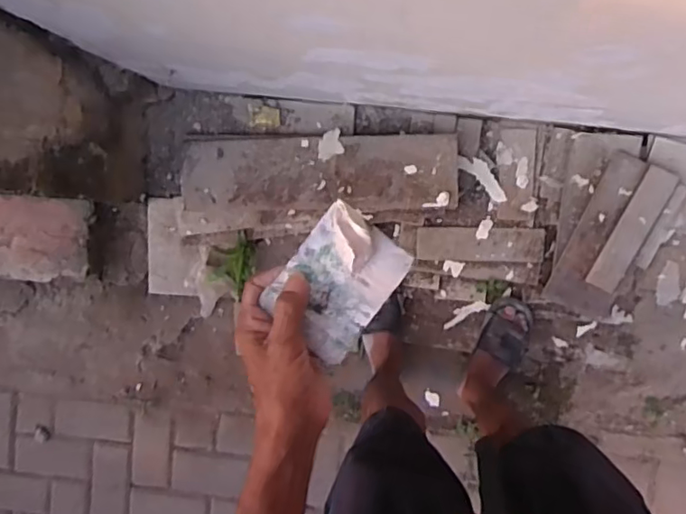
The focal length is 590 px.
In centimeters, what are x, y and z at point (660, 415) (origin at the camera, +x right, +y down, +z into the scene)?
(74.0, 36.9, 135.2)

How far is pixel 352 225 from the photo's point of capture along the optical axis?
44.6 centimetres

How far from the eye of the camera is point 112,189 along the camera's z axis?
4.122 feet

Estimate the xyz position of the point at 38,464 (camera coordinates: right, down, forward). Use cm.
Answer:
(-80.6, 55.1, 159.2)

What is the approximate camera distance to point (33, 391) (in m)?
1.580

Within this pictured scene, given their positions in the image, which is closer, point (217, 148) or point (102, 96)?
point (102, 96)

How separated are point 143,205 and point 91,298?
285 millimetres

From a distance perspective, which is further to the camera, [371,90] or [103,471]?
[103,471]

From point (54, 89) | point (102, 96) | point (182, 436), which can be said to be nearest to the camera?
point (54, 89)

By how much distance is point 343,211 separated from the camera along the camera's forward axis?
0.455m

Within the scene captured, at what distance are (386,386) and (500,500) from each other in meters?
0.559

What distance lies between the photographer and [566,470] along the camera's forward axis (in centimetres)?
66.7

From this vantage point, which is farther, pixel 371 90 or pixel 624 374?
pixel 624 374

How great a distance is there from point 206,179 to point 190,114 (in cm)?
15.7

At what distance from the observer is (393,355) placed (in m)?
1.347

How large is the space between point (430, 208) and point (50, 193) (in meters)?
0.739

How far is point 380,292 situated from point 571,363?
3.542 feet

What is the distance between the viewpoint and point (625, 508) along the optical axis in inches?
28.10

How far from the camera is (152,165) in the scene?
1.399m

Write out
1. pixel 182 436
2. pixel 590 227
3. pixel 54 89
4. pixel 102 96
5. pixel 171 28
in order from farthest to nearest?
pixel 182 436, pixel 590 227, pixel 102 96, pixel 54 89, pixel 171 28

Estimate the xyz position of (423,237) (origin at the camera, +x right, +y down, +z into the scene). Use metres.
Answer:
(0.184, -0.044, 1.334)

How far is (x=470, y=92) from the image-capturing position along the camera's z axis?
1.041 m

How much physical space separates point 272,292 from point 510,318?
980 mm
